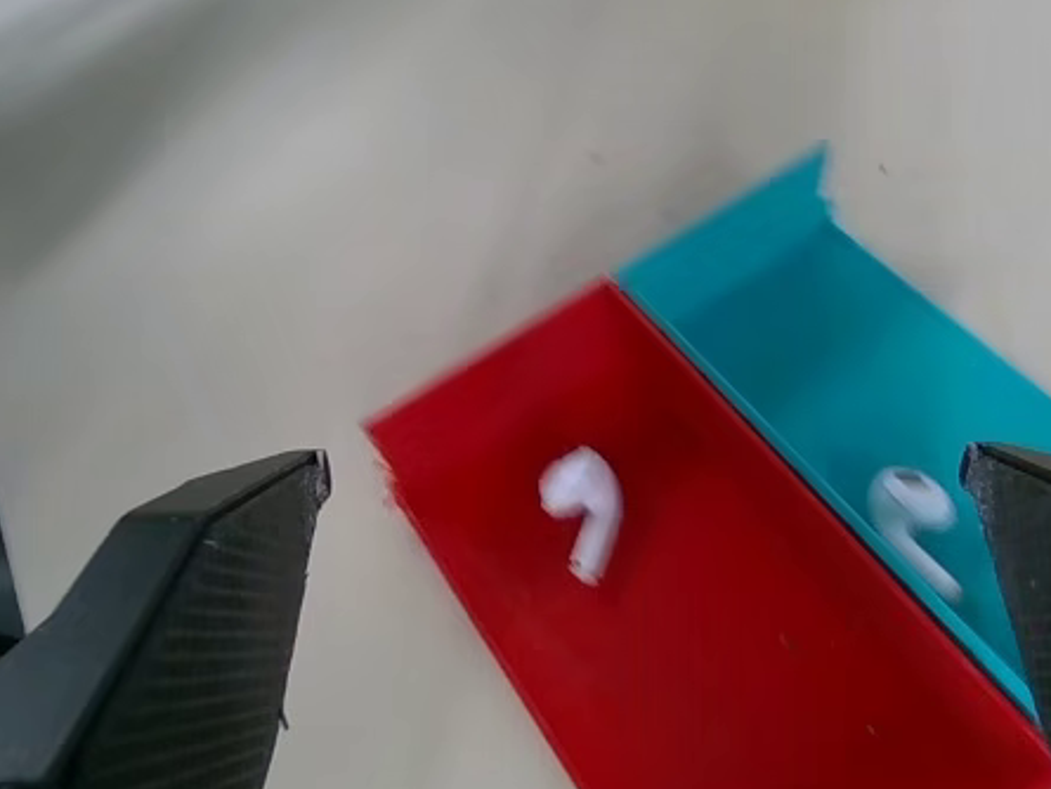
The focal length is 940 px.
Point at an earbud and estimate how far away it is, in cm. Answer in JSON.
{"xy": [579, 485], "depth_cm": 22.9}
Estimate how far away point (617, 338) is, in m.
0.25
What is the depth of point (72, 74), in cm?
38.7
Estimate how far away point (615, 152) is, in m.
0.32
